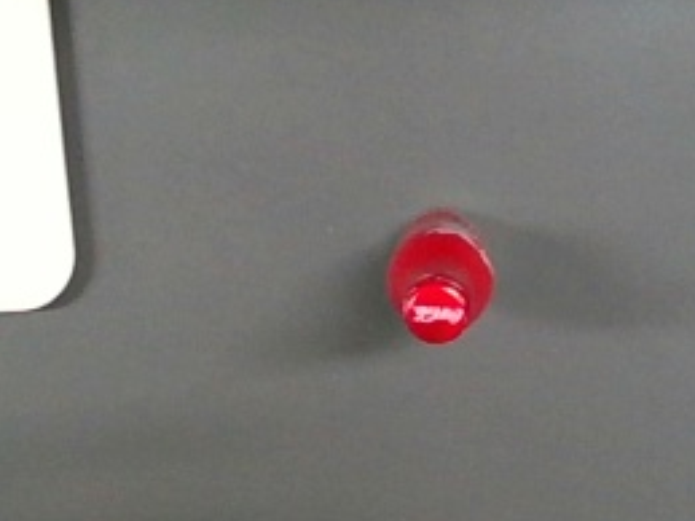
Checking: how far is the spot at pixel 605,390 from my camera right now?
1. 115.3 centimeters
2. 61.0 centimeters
2.
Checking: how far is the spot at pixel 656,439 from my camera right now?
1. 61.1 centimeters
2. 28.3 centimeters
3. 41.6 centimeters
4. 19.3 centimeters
1.
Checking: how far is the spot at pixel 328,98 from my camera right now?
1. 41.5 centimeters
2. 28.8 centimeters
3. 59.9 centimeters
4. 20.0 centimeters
3.
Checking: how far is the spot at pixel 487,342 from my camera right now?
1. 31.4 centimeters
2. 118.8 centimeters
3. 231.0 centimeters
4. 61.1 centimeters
4.
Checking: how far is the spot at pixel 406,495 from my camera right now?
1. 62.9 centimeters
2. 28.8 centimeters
1.
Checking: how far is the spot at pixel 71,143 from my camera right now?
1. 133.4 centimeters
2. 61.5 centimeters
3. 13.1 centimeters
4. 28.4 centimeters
2.
